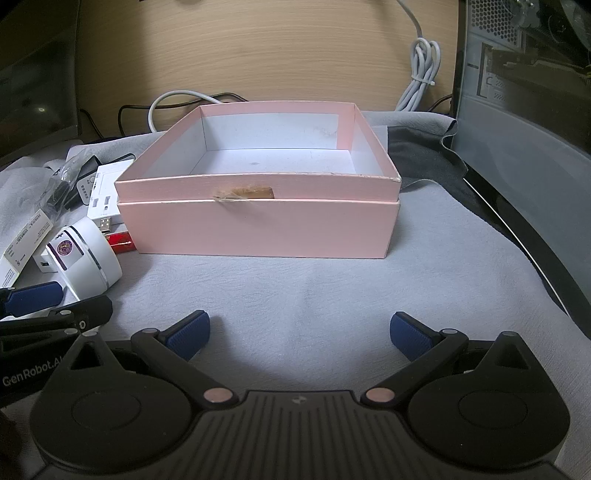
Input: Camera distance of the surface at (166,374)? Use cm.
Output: roughly 6 centimeters
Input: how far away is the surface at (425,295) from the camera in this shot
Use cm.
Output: roughly 17 centimeters
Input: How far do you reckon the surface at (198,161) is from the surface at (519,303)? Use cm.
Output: roughly 36 centimeters
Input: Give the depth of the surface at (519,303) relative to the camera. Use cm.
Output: roughly 15 centimeters
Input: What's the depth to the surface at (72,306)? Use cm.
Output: roughly 11 centimeters
